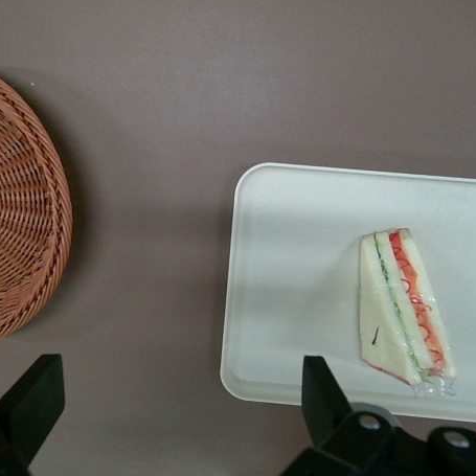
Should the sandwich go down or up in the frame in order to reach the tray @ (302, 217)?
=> up
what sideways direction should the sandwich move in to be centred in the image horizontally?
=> left
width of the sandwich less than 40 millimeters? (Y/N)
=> N
